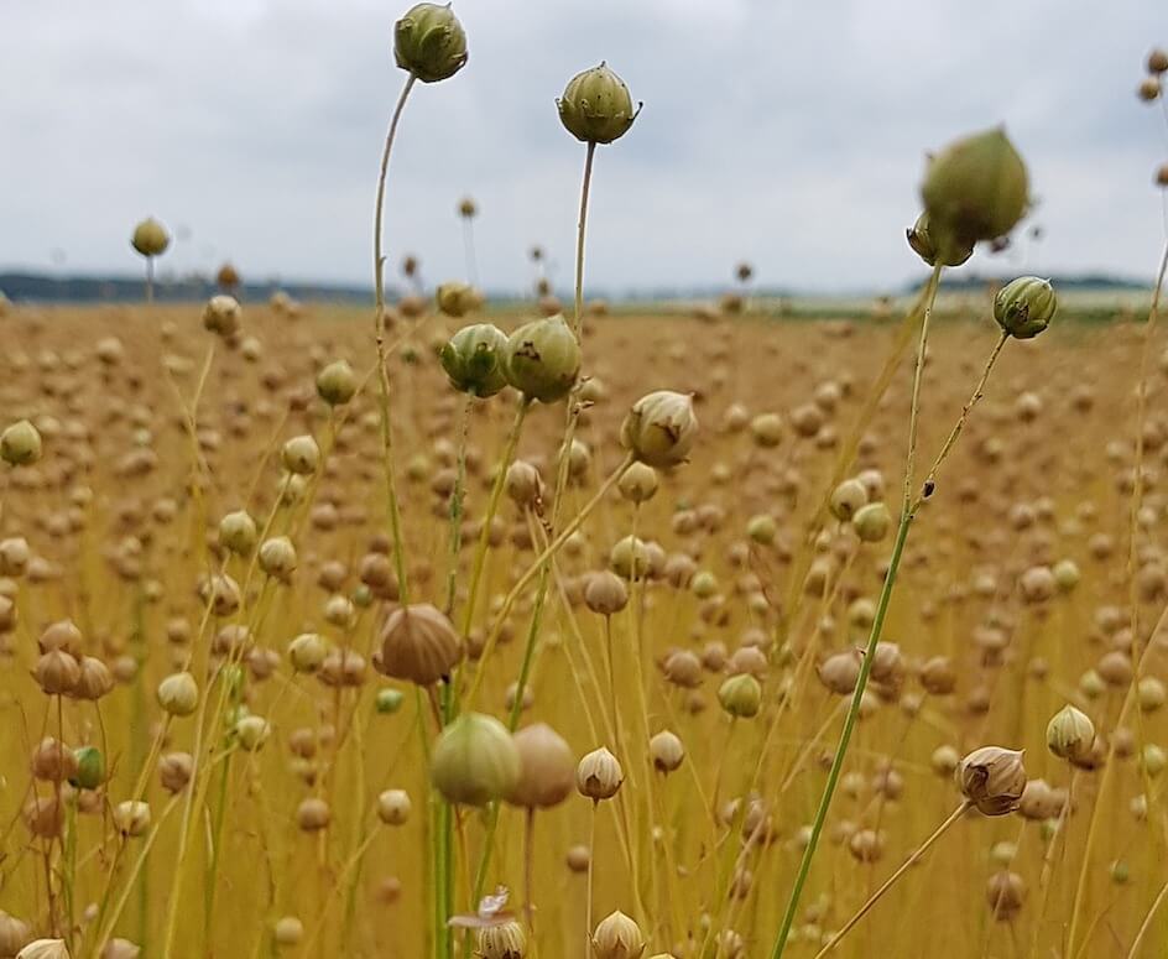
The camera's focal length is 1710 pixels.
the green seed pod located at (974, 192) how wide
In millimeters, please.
9 mm
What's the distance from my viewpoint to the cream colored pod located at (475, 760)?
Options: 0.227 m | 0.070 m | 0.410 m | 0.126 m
0.126 m
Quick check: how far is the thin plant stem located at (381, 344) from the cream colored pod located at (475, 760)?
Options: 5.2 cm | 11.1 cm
5.2 cm
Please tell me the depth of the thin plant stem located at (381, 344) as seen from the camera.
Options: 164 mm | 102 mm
164 mm
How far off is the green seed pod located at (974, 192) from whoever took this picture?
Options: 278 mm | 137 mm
137 mm
